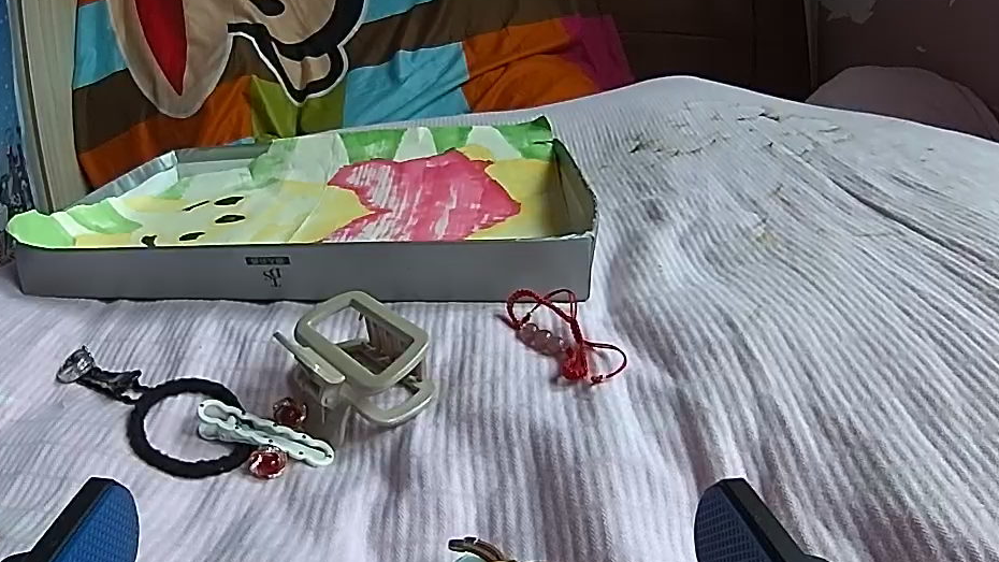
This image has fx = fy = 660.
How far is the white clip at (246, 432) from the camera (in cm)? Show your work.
True span ≈ 5.8 cm
Opposite edges: (196, 415), (332, 461)
Span in pixels = sqrt((332 - 196)^2 + (461 - 415)^2) = 144 px
Depth = focal length * true span / span in pixels = 660 * 5.8 / 144 = 26.6 cm
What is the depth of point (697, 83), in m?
0.607
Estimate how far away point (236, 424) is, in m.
0.259
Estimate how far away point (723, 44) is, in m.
1.552
